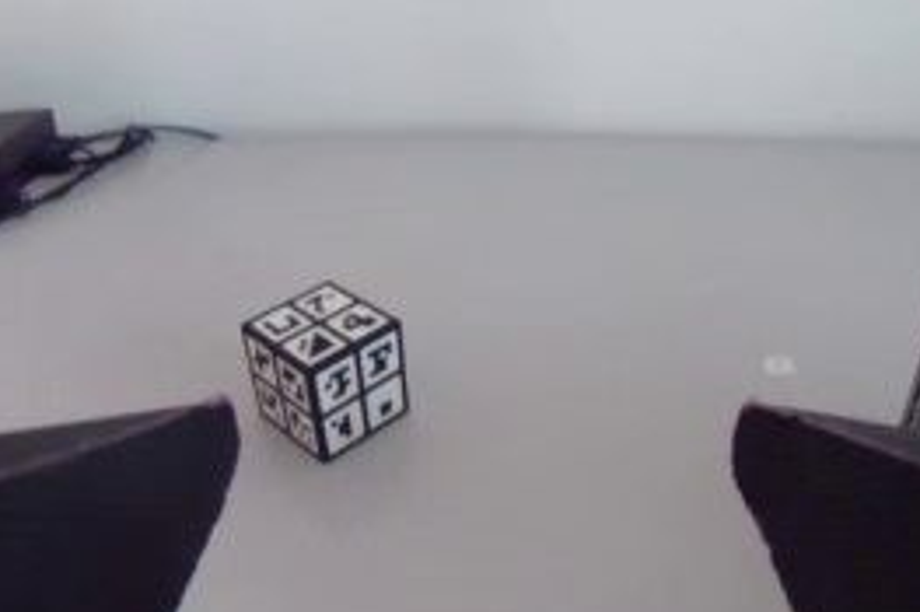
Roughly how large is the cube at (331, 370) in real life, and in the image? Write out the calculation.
Actual size ≈ 8.4 cm
Opposite edges: (294, 295), (366, 439)
Size in pixels = √((366 − 294)² + (439 − 295)²) = 161 px
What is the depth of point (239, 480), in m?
0.376
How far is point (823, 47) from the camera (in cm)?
74.5
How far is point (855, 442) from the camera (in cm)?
6.6
